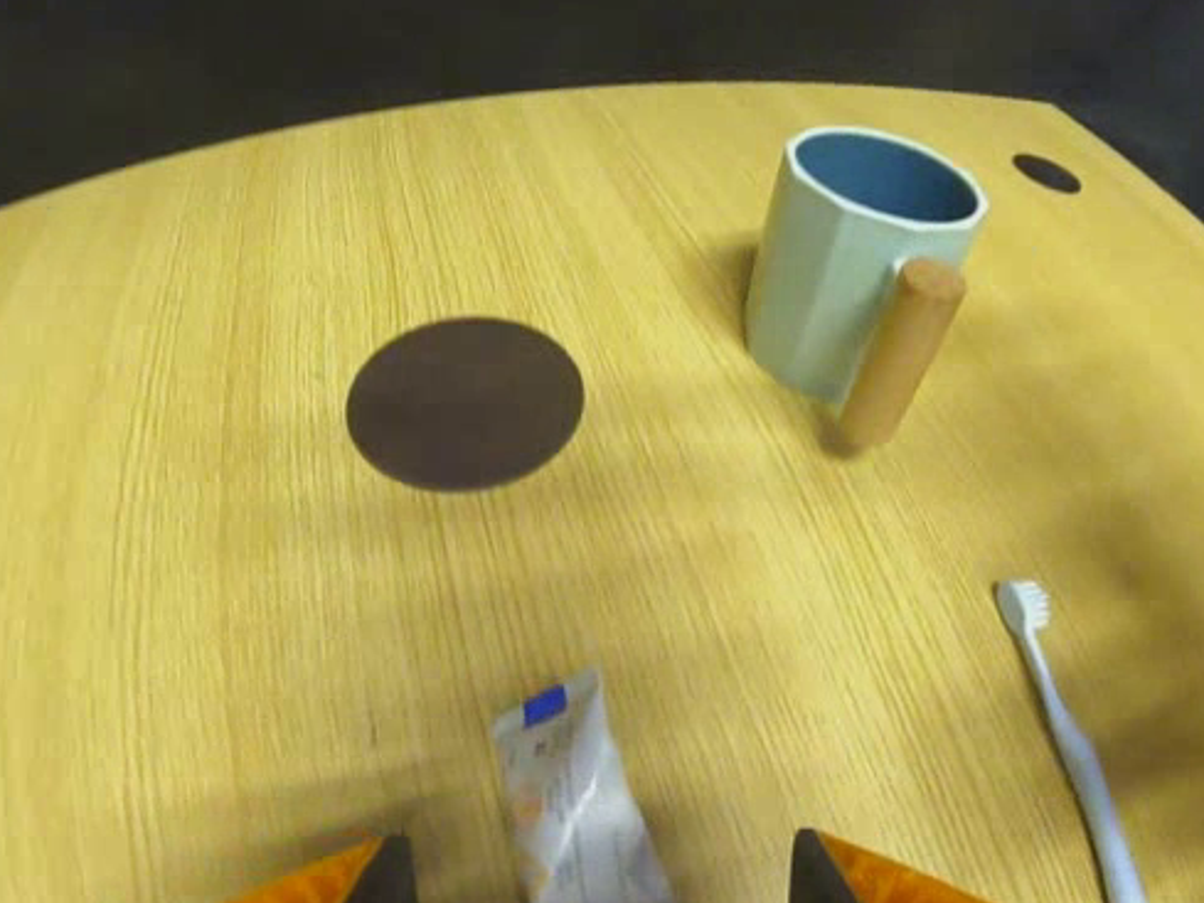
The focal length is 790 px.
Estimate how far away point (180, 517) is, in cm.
25.1
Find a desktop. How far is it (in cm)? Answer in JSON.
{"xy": [55, 604], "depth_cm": 22.8}
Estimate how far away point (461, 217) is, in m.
0.341
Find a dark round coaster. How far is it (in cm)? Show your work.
Location: (469, 402)
Opposite edges: (345, 405), (584, 405)
Apparent size = 584 - 345 = 239 px
True size ~ 8.9 cm
Distance = focal length * true size / apparent size = 790 * 8.9 / 239 = 29.4 cm
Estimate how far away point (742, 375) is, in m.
0.301
